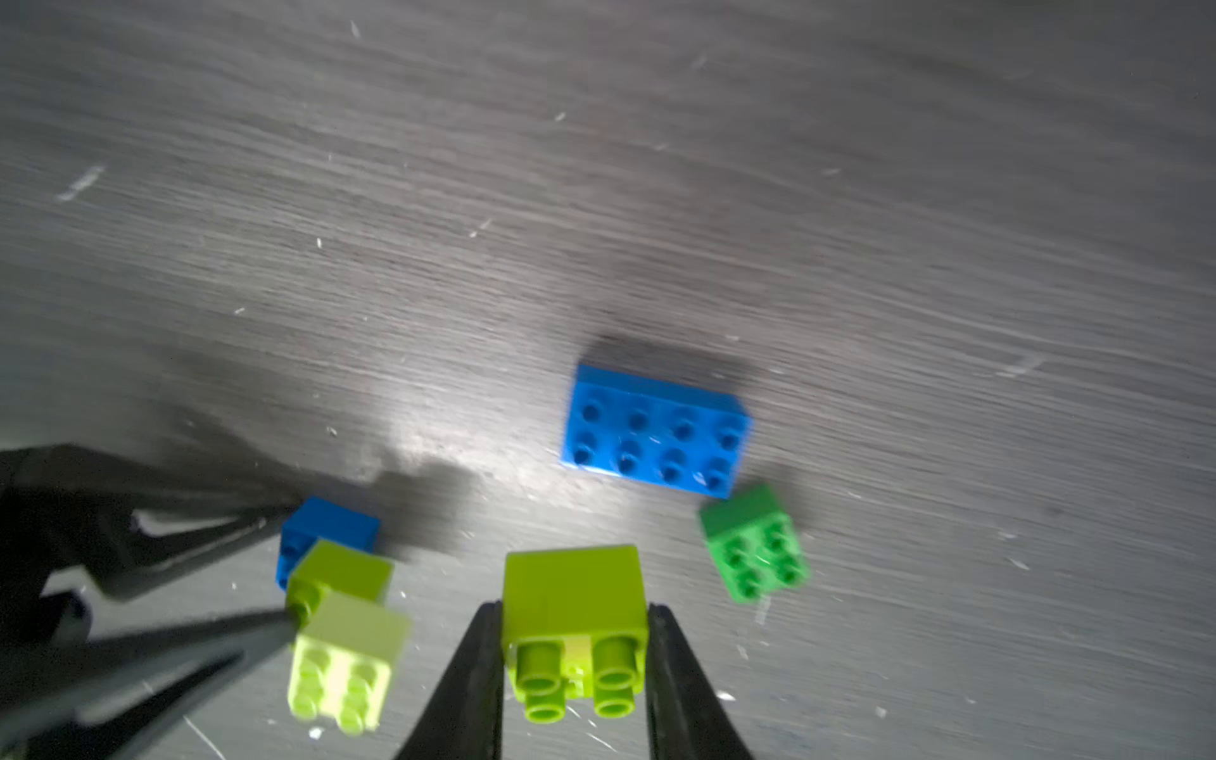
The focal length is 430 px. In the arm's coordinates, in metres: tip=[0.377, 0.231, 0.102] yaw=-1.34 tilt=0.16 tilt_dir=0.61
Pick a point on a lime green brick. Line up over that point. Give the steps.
Lime green brick: pixel (576, 629)
Where the gripper would land: (592, 608)
Error right in the image ≈ -0.003 m
Error up in the image ≈ -0.002 m
Image right, in the arm's axes = (cos(yaw), sin(yaw)) = (cos(-1.34), sin(-1.34)) = (0.229, -0.973)
Image up, in the arm's axes = (-sin(yaw), cos(yaw)) = (0.973, 0.229)
Move = error right × image right + error up × image up = -0.003 × (0.229, -0.973) + (-0.002) × (0.973, 0.229) = (-0.003, 0.002) m
New position = tip + move = (0.377, 0.231) + (-0.003, 0.002) = (0.374, 0.233) m
Distance to move = √((-0.003)² + 0.002²) = 0.004 m
Lined up already (within 0.02 m)? 0.004 < 0.02, so yes
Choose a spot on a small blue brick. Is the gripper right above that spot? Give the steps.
Small blue brick: pixel (652, 431)
Where the gripper would land: (592, 608)
Error right in the image ≈ 0.018 m
Error up in the image ≈ 0.015 m
Image right, in the arm's axes = (cos(yaw), sin(yaw)) = (cos(-1.34), sin(-1.34)) = (0.229, -0.973)
Image up, in the arm's axes = (-sin(yaw), cos(yaw)) = (0.973, 0.229)
Move = error right × image right + error up × image up = 0.018 × (0.229, -0.973) + 0.015 × (0.973, 0.229) = (0.019, -0.014) m
New position = tip + move = (0.377, 0.231) + (0.019, -0.014) = (0.396, 0.217) m
Distance to move = √(0.019² + (-0.014)²) = 0.024 m
Lined up (within 0.02 m)? 0.024 ≥ 0.02, so no
